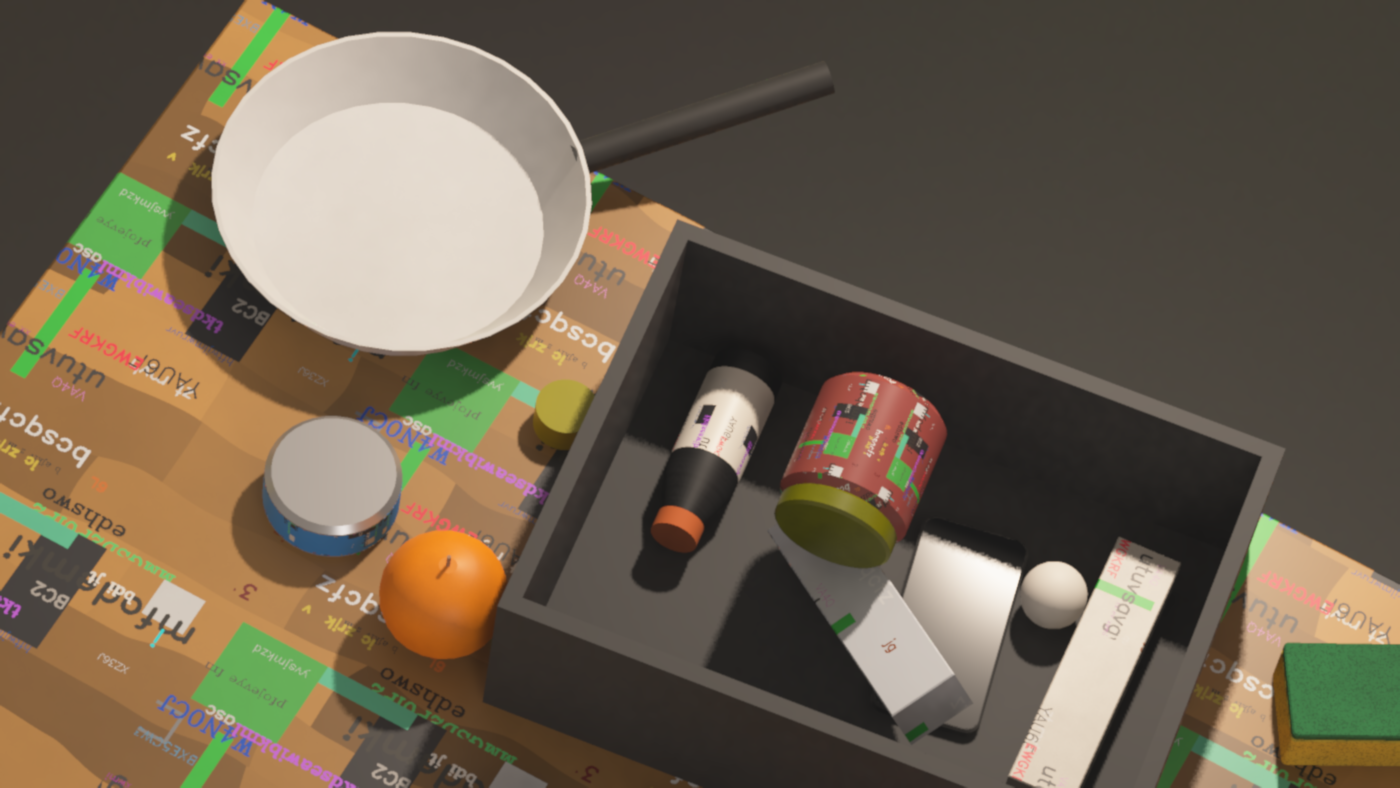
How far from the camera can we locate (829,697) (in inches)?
145.71

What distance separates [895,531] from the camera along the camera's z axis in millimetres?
3644

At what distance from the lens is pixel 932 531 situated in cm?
376.1

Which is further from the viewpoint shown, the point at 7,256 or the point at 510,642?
the point at 7,256

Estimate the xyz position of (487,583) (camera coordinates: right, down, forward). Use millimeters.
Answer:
(-128, 114, 3646)

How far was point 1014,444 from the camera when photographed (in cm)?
377.6

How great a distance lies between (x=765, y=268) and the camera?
3.719 metres

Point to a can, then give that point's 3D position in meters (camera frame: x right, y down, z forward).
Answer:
(332, 486), at (-0.225, 0.057, 3.705)

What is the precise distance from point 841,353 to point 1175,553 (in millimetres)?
245

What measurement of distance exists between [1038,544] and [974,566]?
0.160ft

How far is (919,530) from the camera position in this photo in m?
3.770

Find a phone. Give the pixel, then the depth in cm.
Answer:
(964, 605), 373.5 cm

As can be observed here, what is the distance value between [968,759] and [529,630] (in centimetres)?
29.7

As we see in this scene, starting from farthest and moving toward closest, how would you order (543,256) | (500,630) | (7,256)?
1. (7,256)
2. (543,256)
3. (500,630)

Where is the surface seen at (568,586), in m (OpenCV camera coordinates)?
(-0.081, 0.119, 3.722)

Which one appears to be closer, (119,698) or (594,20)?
(119,698)

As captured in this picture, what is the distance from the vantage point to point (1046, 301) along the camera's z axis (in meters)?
4.770

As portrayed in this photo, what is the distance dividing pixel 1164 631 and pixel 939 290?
3.429 feet

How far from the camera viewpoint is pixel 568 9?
15.971 feet
